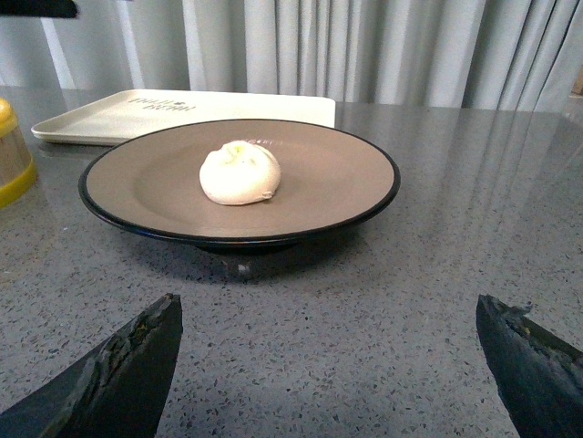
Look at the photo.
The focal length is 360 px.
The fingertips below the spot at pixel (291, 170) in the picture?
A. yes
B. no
A
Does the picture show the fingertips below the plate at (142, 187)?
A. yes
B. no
A
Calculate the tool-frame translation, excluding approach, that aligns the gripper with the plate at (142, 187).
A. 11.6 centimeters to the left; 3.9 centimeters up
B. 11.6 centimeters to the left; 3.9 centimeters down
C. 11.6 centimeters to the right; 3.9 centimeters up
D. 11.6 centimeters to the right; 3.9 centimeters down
B
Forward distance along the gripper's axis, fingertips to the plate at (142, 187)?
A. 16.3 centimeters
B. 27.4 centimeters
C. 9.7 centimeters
A
